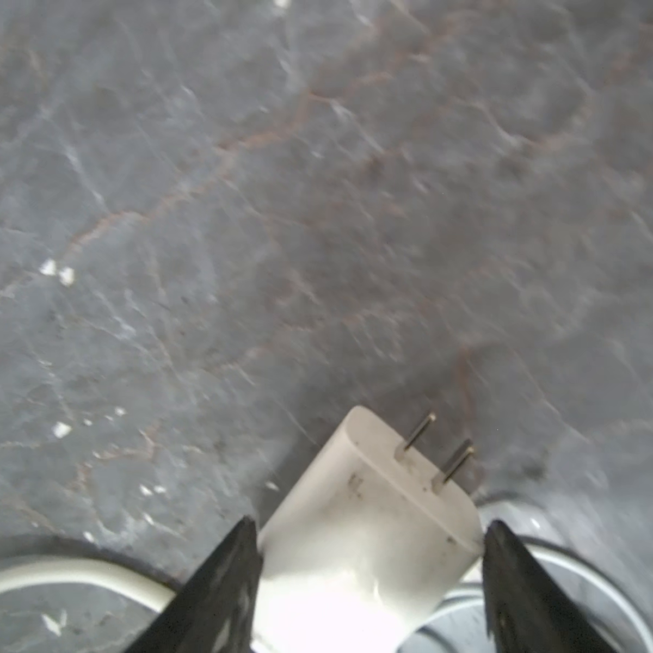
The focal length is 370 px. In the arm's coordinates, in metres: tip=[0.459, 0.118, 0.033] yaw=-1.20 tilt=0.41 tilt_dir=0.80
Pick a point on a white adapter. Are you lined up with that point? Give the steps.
White adapter: at (371, 536)
Where the gripper would land: (368, 534)
Offset right in the image ≈ 0.003 m
Offset up in the image ≈ 0.004 m
Image right, in the arm's axes = (cos(yaw), sin(yaw)) = (cos(-1.20), sin(-1.20)) = (0.362, -0.932)
Image up, in the arm's axes = (-sin(yaw), cos(yaw)) = (0.932, 0.362)
Move = offset right × image right + offset up × image up = 0.003 × (0.362, -0.932) + 0.004 × (0.932, 0.362) = (0.005, -0.001) m
Target = tip + move = (0.459, 0.118) + (0.005, -0.001) = (0.464, 0.117) m
Length of the move = √(0.005² + (-0.001)²) = 0.005 m
Lined up (within 0.02 m)? 0.005 < 0.02, so yes
